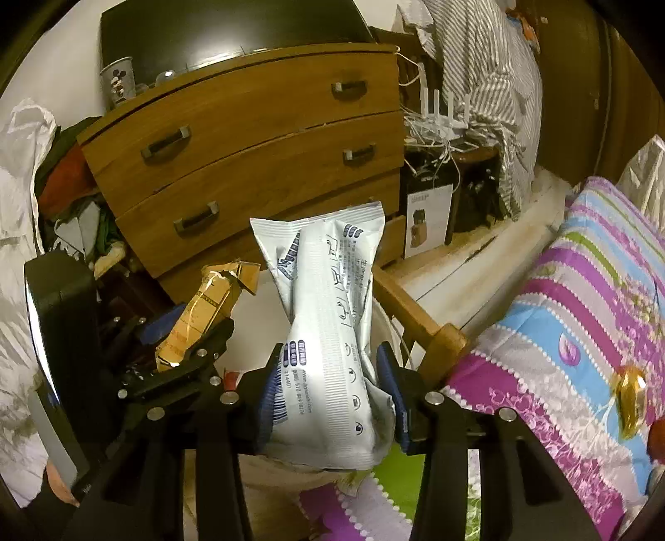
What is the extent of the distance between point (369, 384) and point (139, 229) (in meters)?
0.570

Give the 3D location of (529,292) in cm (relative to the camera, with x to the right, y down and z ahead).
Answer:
(29.5, 1.3, 29.8)

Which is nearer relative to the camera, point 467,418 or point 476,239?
point 467,418

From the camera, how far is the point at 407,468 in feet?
0.574

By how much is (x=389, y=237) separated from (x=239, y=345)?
2.311ft

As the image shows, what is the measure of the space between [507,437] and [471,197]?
1.138m

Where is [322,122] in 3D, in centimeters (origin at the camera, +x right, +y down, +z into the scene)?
(-2.2, -38.7, 52.9)

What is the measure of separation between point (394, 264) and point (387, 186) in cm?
36.1

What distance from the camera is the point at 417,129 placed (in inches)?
32.67

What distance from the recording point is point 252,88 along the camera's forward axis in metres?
0.395

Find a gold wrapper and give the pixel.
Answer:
[632,400]

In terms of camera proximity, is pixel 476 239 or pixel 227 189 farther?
pixel 476 239

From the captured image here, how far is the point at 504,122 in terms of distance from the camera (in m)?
0.790

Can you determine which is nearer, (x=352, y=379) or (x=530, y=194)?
(x=352, y=379)

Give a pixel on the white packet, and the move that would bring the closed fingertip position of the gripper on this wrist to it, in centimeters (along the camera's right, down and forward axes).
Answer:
[328, 291], offset (-0.2, -3.3, -2.2)

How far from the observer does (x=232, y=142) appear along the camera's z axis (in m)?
0.452

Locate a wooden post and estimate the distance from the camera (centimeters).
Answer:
(445, 337), 22.8 centimeters

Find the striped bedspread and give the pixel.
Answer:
(582, 312)

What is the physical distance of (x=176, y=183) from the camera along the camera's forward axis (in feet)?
1.413

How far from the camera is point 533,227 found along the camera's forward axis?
1.102 metres

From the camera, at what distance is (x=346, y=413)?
81 mm
